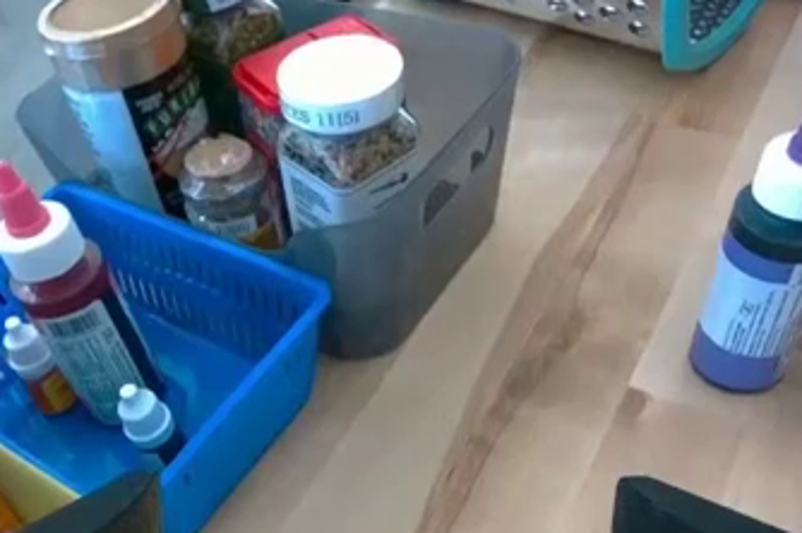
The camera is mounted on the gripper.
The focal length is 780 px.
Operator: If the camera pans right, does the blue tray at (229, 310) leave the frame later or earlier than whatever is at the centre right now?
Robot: earlier
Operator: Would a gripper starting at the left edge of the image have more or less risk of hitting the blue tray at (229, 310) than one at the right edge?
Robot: more
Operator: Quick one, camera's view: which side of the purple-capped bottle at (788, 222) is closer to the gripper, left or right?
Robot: left
